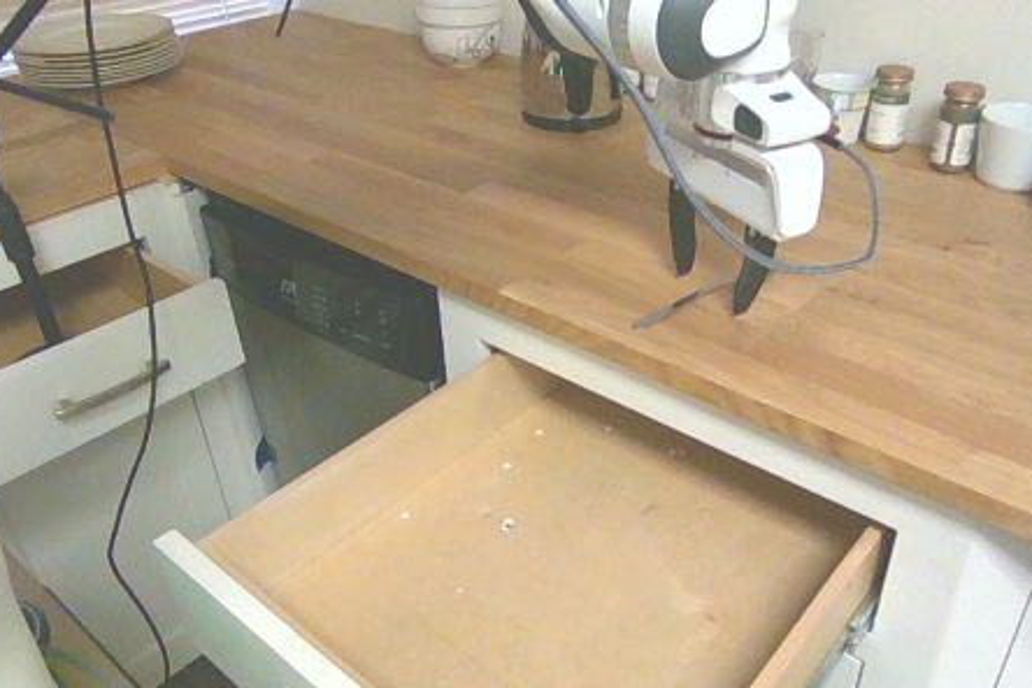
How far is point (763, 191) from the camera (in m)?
0.732
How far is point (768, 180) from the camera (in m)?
0.727
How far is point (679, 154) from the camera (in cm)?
81.7
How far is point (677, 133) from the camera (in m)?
0.816
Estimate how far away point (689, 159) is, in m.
0.807
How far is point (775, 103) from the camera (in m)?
0.702
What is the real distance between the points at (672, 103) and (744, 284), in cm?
17.3
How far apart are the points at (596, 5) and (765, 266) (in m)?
0.274
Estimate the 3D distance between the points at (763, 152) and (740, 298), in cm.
15.1
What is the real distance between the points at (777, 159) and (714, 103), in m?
0.069
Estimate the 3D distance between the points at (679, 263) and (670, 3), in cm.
31.4
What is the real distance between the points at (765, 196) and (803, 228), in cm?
4.0
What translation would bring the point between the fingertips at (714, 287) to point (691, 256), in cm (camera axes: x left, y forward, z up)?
1.9, 2.1, 3.0
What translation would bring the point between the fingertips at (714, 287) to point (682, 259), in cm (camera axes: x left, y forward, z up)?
2.9, 1.6, 2.8
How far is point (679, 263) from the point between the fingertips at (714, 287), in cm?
4.4
